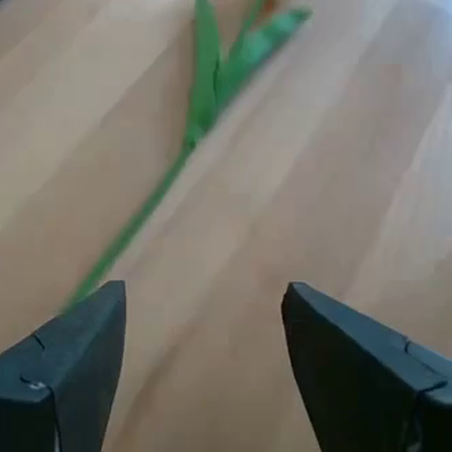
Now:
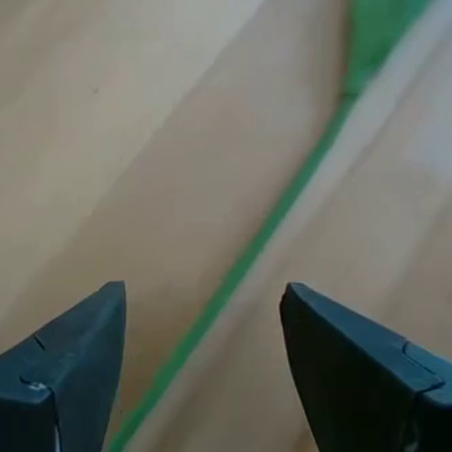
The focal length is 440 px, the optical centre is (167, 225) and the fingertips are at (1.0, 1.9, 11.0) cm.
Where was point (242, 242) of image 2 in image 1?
[107, 248]
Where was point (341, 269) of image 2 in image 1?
[182, 264]
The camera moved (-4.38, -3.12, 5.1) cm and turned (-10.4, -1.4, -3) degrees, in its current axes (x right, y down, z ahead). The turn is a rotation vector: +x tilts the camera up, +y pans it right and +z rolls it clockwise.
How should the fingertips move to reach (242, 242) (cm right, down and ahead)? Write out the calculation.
Same point in image 1: (107, 248)
Lens distortion: small
Corrected for the turn = (107, 248) rotated by (10.4, 1.4, 3) degrees = (119, 165)
Parallax in x = 119 − 242 = -123 px
Pixels from centre = 119 − 167 = -48 px
Depth = (focal length × move right − pixels from centre × move ahead) ÷ parallax = (440 × (-4.38) − (-48) × 5.1) ÷ (-123) = (-1927.2 − (-244.8)) ÷ (-123) = -1682.4 ÷ (-123) = 13.7 cm
Right of the camera = (x − centre x) × depth ÷ focal length = (242 − 167) × 13.7 ÷ 440 = 2.3 cm
Down from the camera = (y − centre y) × depth ÷ focal length = (242 − 225) × 13.7 ÷ 440 = 0.5 cm
Offset = (right, down, depth) − fingertips = (2.3, 0.5, 13.7) − (1.0, 1.9, 11.0) = (1.3, -1.4, 2.7) cm
Between the fingers? no
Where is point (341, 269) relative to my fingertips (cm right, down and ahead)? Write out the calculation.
Same point in image 1: (182, 264)
Lens distortion: small
Corrected for the turn = (182, 264) rotated by (10.4, 1.4, 3) degrees = (193, 185)
Parallax in x = 193 − 341 = -148 px
Pixels from centre = 193 − 167 = 26 px
Depth = (focal length × move right − pixels from centre × move ahead) ÷ parallax = (440 × (-4.38) − 26 × 5.1) ÷ (-148) = (-1927.2 − 132.6) ÷ (-148) = -2059.8 ÷ (-148) = 13.9 cm
Right of the camera = (x − centre x) × depth ÷ focal length = (341 − 167) × 13.9 ÷ 440 = 5.5 cm
Down from the camera = (y − centre y) × depth ÷ focal length = (269 − 225) × 13.9 ÷ 440 = 1.4 cm
Offset = (right, down, depth) − fingertips = (5.5, 1.4, 13.9) − (1.0, 1.9, 11.0) = (4.5, -0.5, 2.9) cm
Between the fingers? no
